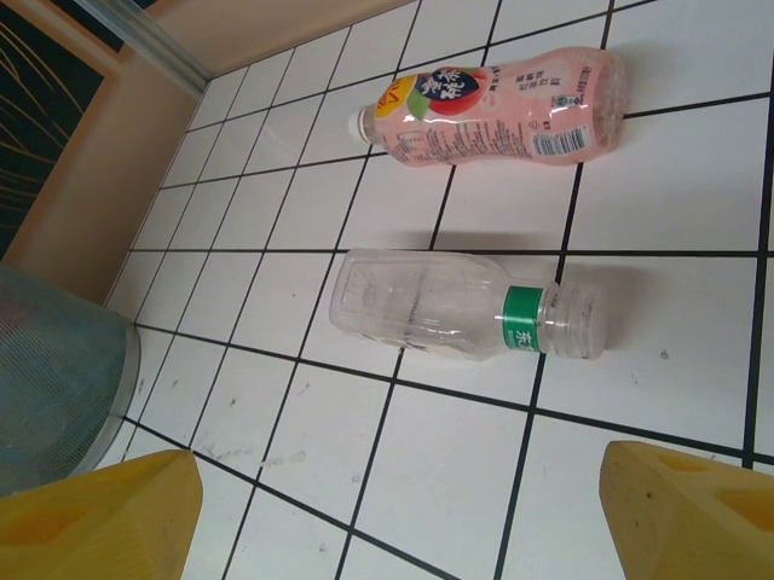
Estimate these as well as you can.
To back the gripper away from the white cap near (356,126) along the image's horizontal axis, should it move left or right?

Right.

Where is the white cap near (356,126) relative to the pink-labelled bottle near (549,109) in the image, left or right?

Left.

